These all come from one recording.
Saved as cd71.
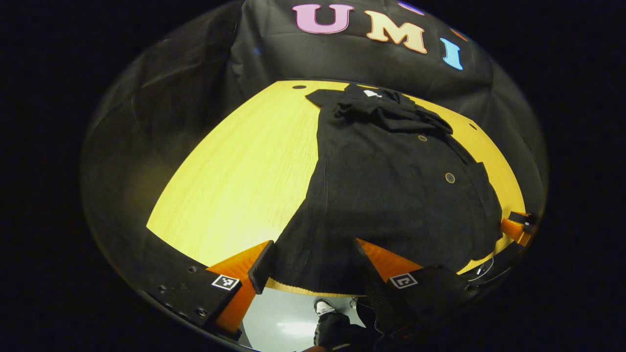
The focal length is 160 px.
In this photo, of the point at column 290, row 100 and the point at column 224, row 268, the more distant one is the point at column 290, row 100.
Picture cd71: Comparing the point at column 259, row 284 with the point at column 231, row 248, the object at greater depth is the point at column 231, row 248.
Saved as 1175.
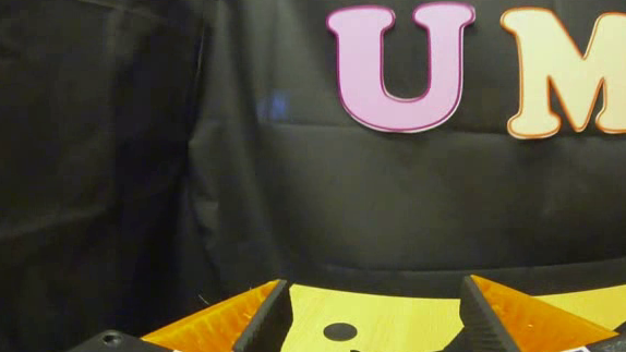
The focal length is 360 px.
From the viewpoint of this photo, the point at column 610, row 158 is 501mm away.
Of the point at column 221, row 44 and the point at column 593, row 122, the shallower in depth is the point at column 593, row 122.
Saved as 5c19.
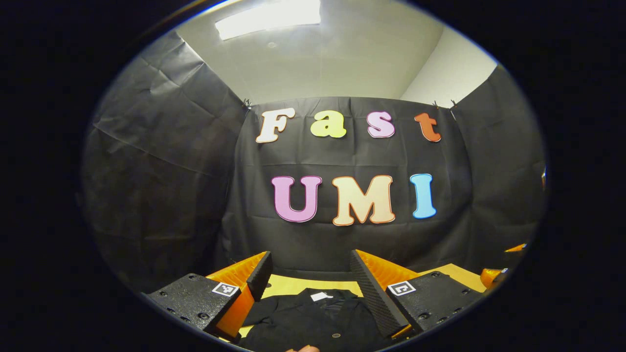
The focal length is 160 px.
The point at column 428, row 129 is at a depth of 720mm.
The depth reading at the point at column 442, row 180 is 630mm.
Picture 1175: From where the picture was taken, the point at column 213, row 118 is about 809mm away.
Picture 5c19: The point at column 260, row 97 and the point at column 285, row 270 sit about 2831mm from each other.
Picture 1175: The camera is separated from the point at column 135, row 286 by 603mm.
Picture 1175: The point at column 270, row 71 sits 758mm from the camera.
